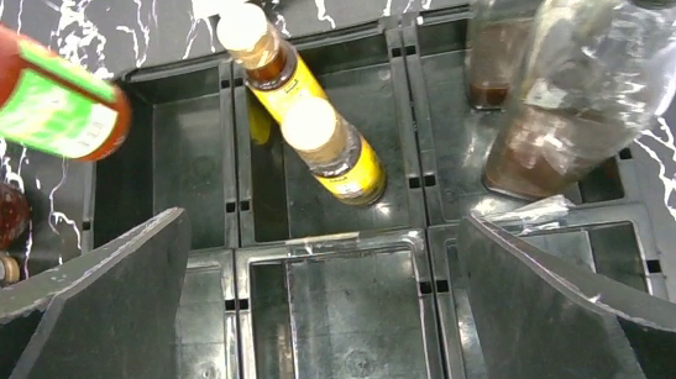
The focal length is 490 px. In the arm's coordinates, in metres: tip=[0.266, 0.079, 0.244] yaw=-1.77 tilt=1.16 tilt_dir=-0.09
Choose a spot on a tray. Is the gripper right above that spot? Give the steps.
Tray: pixel (341, 368)
Where the gripper would land: (396, 270)
Offset right in the picture ≈ -0.043 m
Offset up in the picture ≈ -0.070 m
Picture right, in the arm's axes = (cos(yaw), sin(yaw)) = (cos(-1.77), sin(-1.77)) = (-0.198, -0.980)
Picture up, in the arm's axes = (-sin(yaw), cos(yaw)) = (0.980, -0.198)
Move = offset right × picture right + offset up × picture up = -0.043 × (-0.198, -0.980) + (-0.070) × (0.980, -0.198) = (-0.060, 0.056) m
New position = tip + move = (0.266, 0.079) + (-0.060, 0.056) = (0.206, 0.135) m
Length of the move = √((-0.060)² + 0.056²) = 0.082 m
Lined up (within 0.02 m)? 0.082 ≥ 0.02, so no
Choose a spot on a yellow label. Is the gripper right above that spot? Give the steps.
Yellow label: pixel (303, 84)
Where the gripper would land: (396, 270)
Offset right in the picture ≈ -0.046 m
Offset up in the picture ≈ 0.116 m
Picture right, in the arm's axes = (cos(yaw), sin(yaw)) = (cos(-1.77), sin(-1.77)) = (-0.198, -0.980)
Picture up, in the arm's axes = (-sin(yaw), cos(yaw)) = (0.980, -0.198)
Move = offset right × picture right + offset up × picture up = -0.046 × (-0.198, -0.980) + 0.116 × (0.980, -0.198) = (0.123, 0.022) m
New position = tip + move = (0.266, 0.079) + (0.123, 0.022) = (0.389, 0.101) m
Length of the move = √(0.123² + 0.022²) = 0.125 m
Lined up (within 0.02 m)? 0.125 ≥ 0.02, so no
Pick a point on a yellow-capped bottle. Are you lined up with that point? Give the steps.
Yellow-capped bottle: pixel (278, 75)
Where the gripper would land: (396, 270)
Offset right in the picture ≈ -0.054 m
Offset up in the picture ≈ 0.111 m
Picture right, in the arm's axes = (cos(yaw), sin(yaw)) = (cos(-1.77), sin(-1.77)) = (-0.198, -0.980)
Picture up, in the arm's axes = (-sin(yaw), cos(yaw)) = (0.980, -0.198)
Move = offset right × picture right + offset up × picture up = -0.054 × (-0.198, -0.980) + 0.111 × (0.980, -0.198) = (0.119, 0.031) m
New position = tip + move = (0.266, 0.079) + (0.119, 0.031) = (0.385, 0.110) m
Length of the move = √(0.119² + 0.031²) = 0.123 m
Lined up (within 0.02 m)? 0.123 ≥ 0.02, so no
